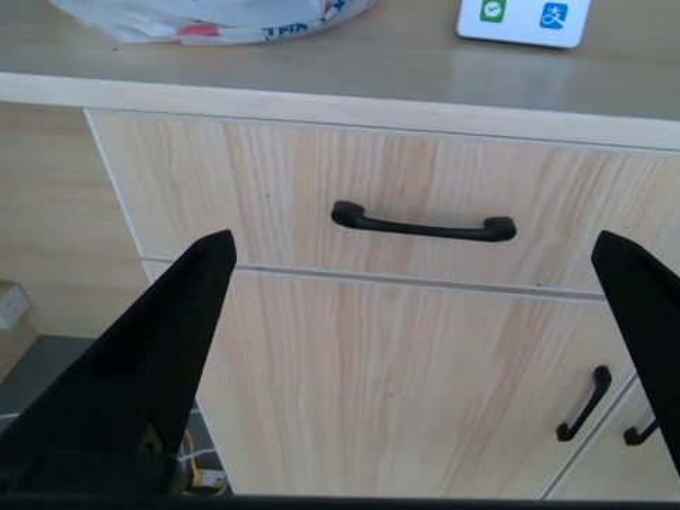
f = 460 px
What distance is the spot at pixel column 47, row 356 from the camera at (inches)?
50.5 inches
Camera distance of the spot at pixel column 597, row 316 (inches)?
13.8 inches
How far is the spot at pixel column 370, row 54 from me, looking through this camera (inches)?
12.7 inches
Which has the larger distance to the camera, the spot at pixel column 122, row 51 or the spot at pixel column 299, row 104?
The spot at pixel column 122, row 51
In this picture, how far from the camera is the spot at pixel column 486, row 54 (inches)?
13.0 inches
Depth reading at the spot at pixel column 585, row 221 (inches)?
11.6 inches
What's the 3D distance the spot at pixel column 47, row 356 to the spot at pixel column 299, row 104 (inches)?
50.9 inches
